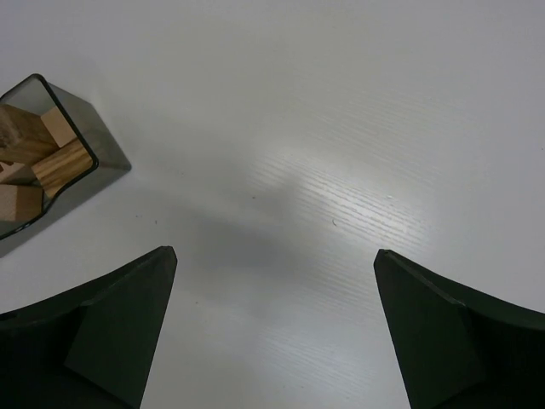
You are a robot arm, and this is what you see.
**Question:** Does the wood block at (x=27, y=142) fall inside the right half of the frame?
**Answer:** no

**Question:** If this photo were flipped left to right, which half would the part of the dark grey translucent bin at (x=35, y=95) appear in, left or right?
**Answer:** right

